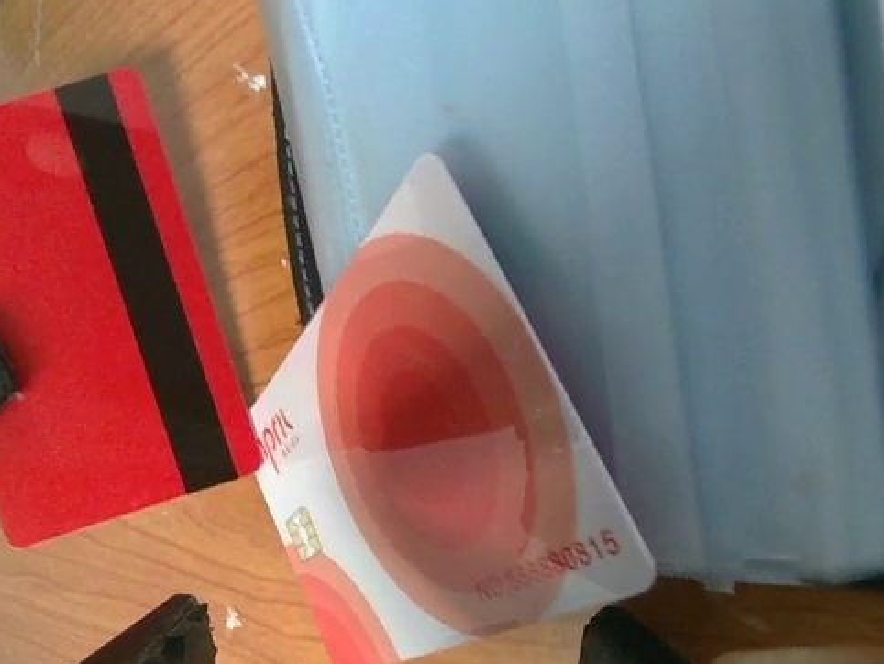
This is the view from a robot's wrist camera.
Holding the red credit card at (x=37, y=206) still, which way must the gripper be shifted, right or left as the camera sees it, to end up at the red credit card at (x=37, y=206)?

left

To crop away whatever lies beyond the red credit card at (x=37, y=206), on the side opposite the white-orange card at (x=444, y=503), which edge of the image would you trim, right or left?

left

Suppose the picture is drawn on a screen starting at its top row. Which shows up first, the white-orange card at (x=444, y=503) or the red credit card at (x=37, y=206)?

the red credit card

